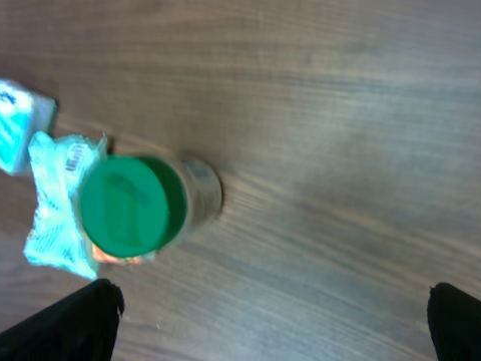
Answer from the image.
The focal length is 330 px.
Q1. Is the green cap located at the right of the gripper, in this picture? (yes/no)
A1. no

Q2. Please estimate how far the green cap lies ahead of the gripper tips along its pointing axis.
A2. 10.1 cm

